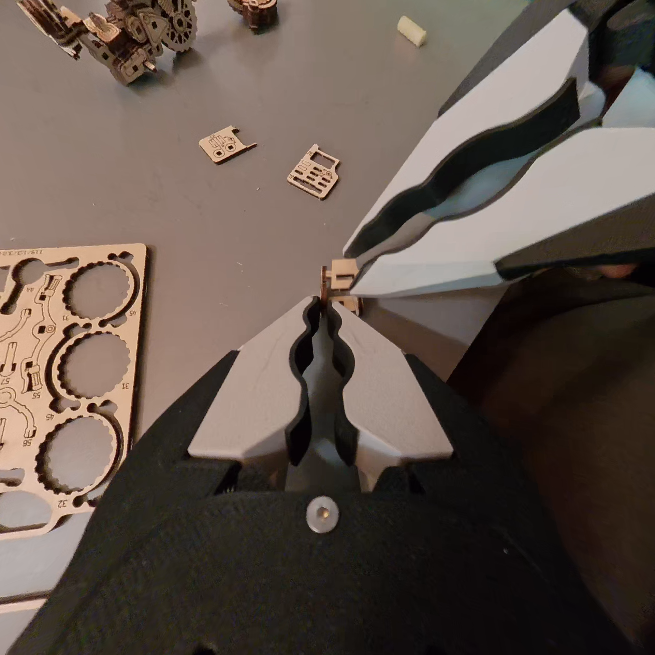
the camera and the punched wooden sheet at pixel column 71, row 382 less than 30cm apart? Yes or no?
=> Yes
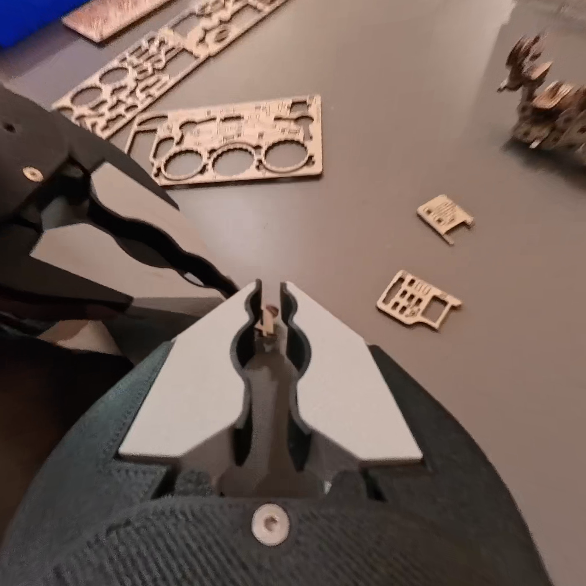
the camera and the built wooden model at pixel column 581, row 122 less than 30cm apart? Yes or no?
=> Yes
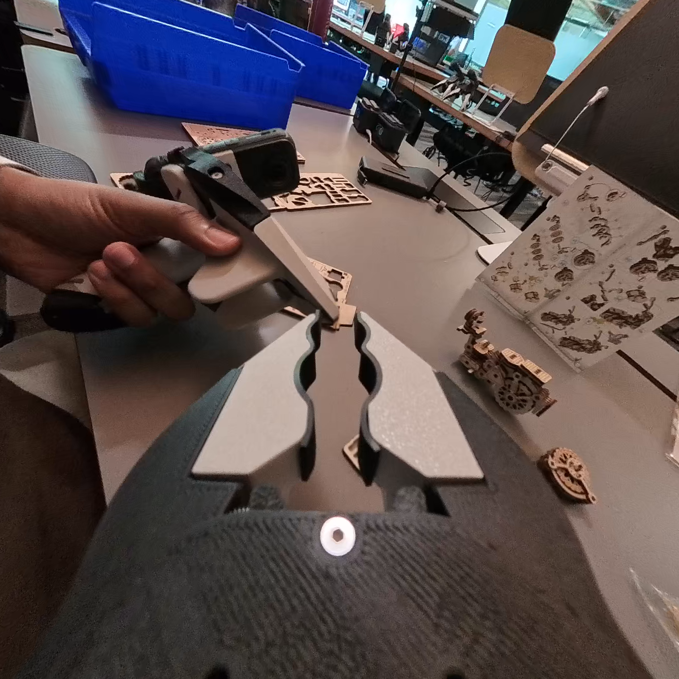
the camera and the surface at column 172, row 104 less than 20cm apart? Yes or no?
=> No
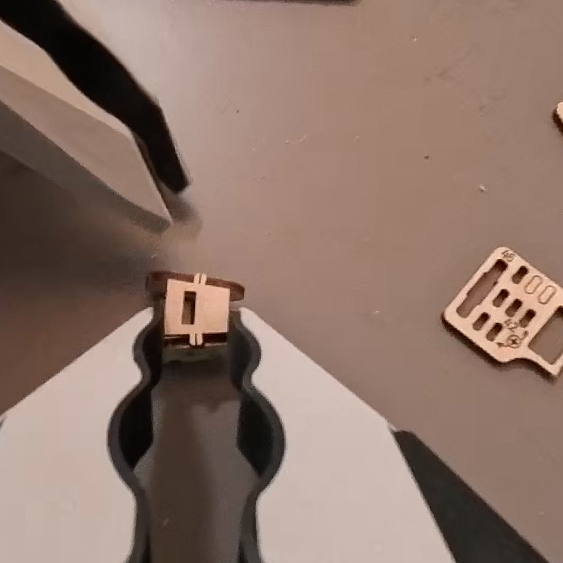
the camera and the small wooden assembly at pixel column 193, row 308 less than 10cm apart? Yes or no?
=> No
